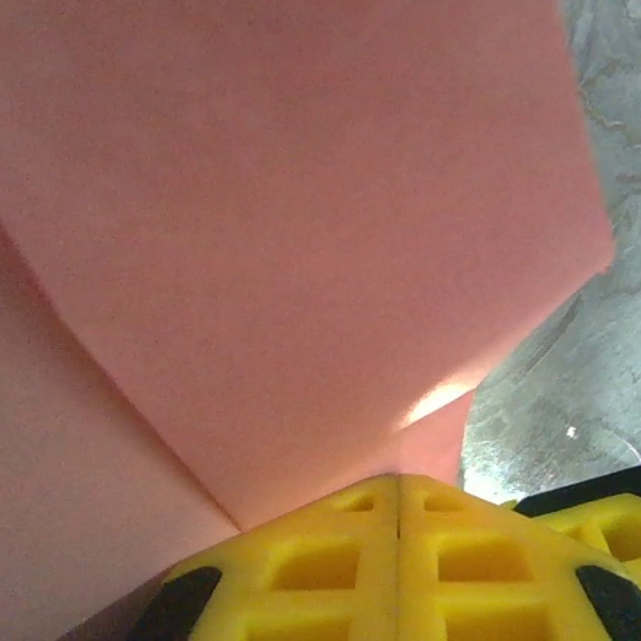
The pink paper sheet at [289, 176] sits 6.0 cm from the gripper's fingertips.
